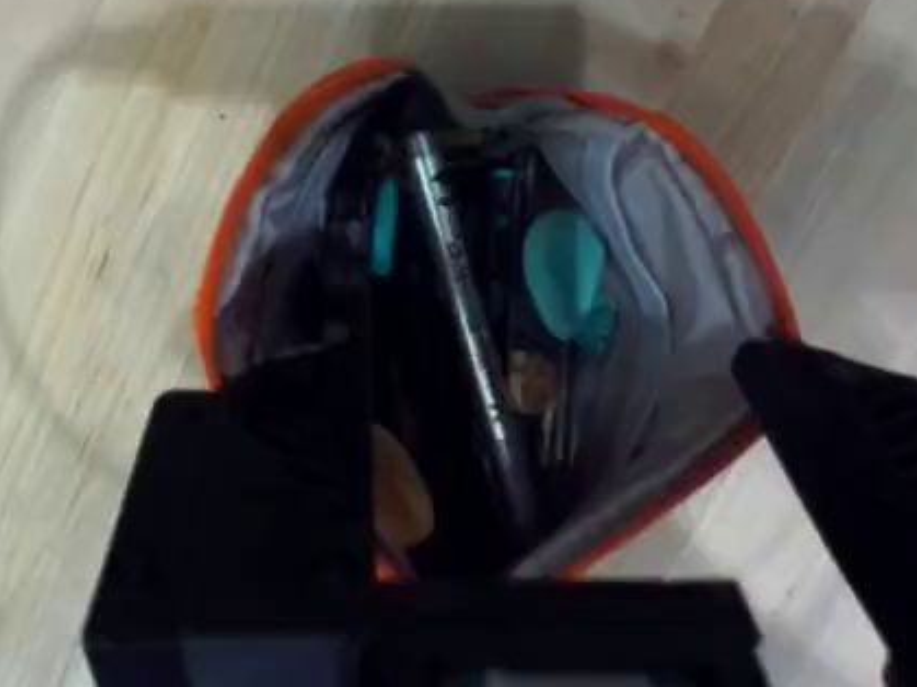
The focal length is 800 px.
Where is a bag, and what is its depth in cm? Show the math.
Pixel: (309, 272)
Edges: (382, 423), (663, 116)
Apparent size = √((663 - 382)² + (423 - 116)²) = 416 px
True size ≈ 12.2 cm
Distance = focal length × true size / apparent size = 800 × 12.2 / 416 = 23.5 cm
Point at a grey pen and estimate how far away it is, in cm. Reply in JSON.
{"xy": [504, 443], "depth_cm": 24.4}
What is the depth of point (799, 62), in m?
0.27
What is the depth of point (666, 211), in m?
0.21
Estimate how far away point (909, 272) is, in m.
0.29
